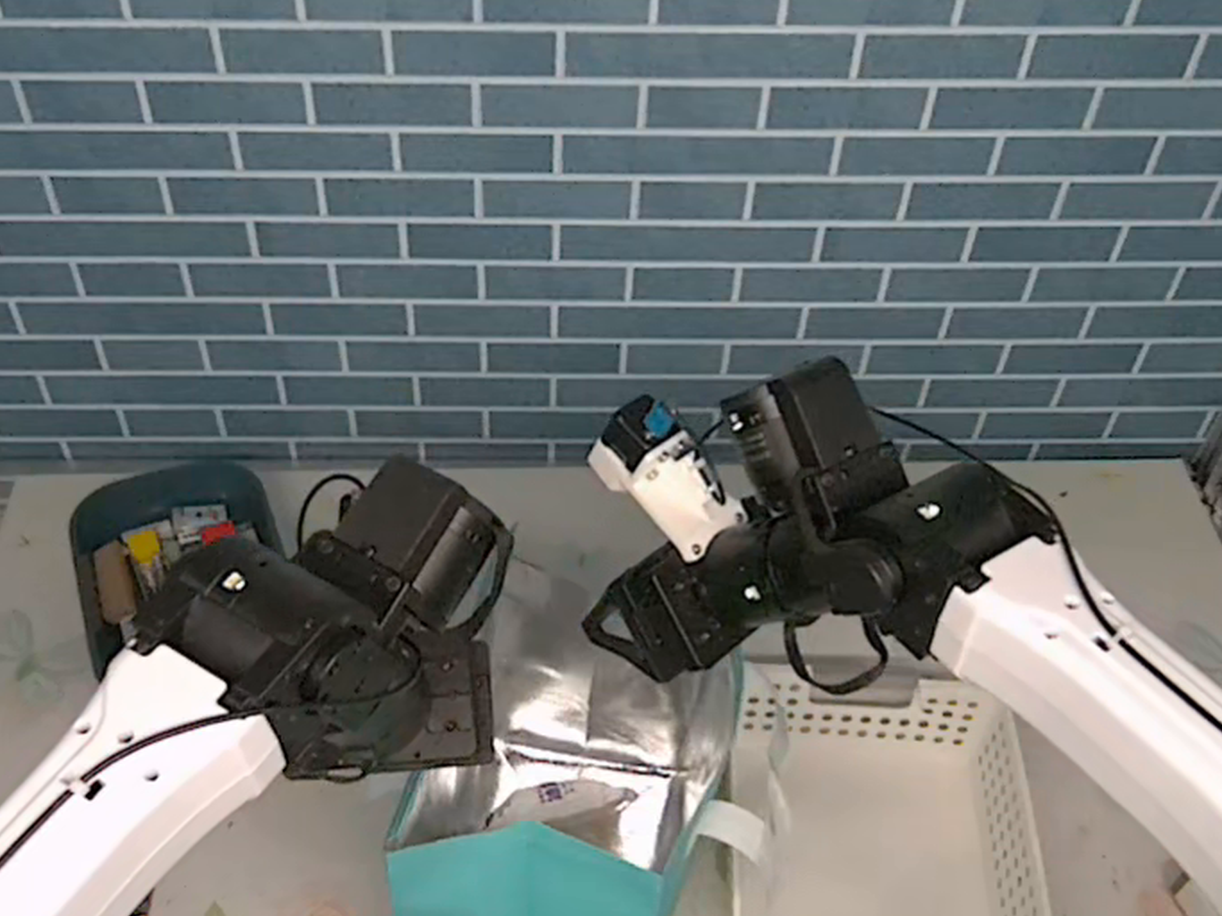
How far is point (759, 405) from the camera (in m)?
0.652
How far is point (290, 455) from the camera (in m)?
1.274
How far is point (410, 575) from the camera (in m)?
0.571
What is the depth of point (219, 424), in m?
1.243
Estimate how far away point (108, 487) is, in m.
1.140
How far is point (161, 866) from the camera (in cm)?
48.3
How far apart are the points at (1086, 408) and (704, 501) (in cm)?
66.1
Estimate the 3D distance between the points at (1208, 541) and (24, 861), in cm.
109.4
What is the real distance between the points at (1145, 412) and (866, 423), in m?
0.707
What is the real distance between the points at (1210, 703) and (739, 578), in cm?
24.8
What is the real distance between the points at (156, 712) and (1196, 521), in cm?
106.1
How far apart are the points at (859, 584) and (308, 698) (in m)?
0.255
